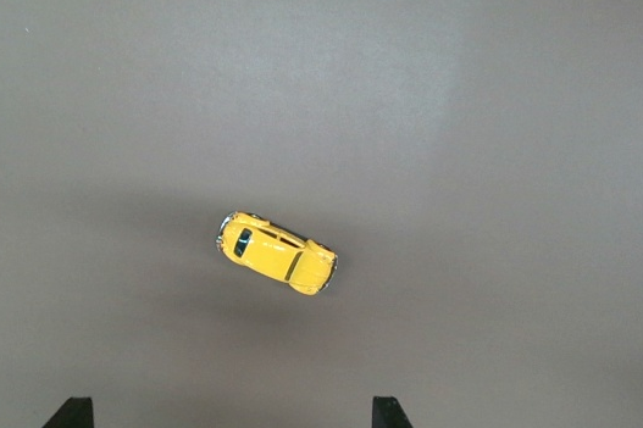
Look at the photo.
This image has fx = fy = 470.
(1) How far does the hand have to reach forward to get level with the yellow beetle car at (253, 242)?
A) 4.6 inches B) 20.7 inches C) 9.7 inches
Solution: C) 9.7 inches
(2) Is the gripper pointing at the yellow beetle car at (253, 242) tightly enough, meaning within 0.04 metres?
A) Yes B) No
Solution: A) Yes
